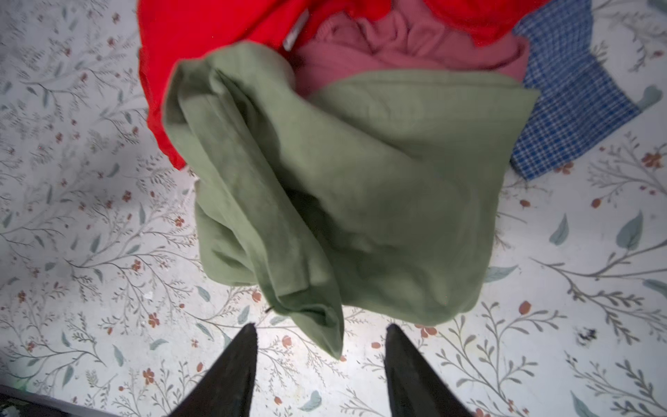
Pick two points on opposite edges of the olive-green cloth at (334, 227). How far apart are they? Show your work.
Physical span ≈ 16.2 cm
Edge pixels: (320, 346), (353, 76)
Span in the image = √((353 - 320)² + (346 - 76)²) = 272 px
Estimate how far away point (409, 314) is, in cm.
17.0
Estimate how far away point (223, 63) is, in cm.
15.2
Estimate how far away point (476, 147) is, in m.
0.178
